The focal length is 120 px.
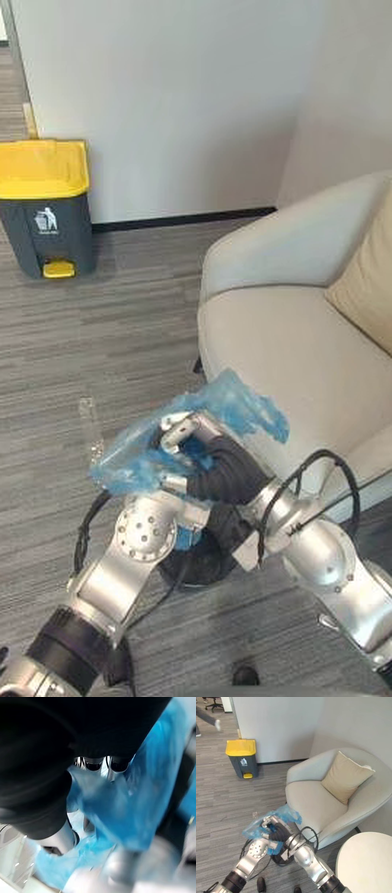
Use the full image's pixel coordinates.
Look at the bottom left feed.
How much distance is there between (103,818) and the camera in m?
0.124

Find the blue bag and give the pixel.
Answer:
(122, 811)

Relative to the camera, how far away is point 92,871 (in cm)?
14.4

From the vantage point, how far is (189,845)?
0.162 meters

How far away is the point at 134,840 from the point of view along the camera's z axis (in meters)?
0.129

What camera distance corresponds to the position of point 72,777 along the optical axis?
0.410ft

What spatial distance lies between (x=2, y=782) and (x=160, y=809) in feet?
0.467

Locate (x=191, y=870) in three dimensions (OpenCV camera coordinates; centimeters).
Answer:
(10.2, 8.2, 14.0)

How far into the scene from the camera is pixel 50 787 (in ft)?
0.195

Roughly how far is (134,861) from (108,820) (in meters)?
0.058

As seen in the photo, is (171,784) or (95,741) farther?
(171,784)

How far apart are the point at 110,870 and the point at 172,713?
21.0cm

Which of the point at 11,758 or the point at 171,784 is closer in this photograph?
the point at 11,758

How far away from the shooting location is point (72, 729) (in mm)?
50

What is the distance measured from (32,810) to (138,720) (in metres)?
0.066

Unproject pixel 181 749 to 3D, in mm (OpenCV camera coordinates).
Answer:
(105, -57, 169)

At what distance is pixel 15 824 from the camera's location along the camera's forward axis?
68 mm

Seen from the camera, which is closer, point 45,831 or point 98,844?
point 45,831
